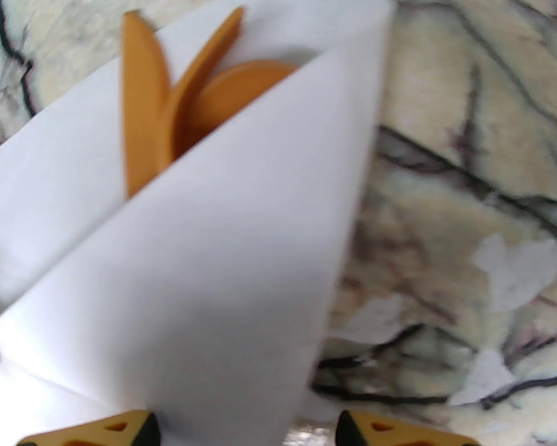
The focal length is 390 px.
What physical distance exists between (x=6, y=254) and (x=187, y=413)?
7.3 centimetres

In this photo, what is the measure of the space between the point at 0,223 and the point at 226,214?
7.7cm

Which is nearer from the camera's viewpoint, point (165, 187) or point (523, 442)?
point (165, 187)

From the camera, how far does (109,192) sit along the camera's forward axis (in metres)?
0.095

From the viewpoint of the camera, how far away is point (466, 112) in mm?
94

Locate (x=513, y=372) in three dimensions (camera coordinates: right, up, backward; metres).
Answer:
(0.079, -0.050, -0.100)

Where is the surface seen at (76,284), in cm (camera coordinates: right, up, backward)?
(-5.1, -1.6, -8.7)

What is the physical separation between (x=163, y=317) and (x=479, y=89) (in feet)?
0.343

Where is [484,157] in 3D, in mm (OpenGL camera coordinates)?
(58, 18, -95)

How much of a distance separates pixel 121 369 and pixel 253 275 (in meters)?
0.045

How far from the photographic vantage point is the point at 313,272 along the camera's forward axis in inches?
3.30

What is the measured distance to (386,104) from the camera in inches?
3.70

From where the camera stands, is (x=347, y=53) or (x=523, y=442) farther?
(x=523, y=442)

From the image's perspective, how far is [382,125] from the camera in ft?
0.311

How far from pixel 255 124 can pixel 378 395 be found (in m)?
0.081

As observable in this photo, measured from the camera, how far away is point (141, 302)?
86 millimetres

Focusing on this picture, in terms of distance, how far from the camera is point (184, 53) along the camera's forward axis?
92 millimetres

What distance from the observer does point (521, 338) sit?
0.099m

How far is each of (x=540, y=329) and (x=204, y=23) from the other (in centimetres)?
13.9

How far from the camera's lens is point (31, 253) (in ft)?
0.316
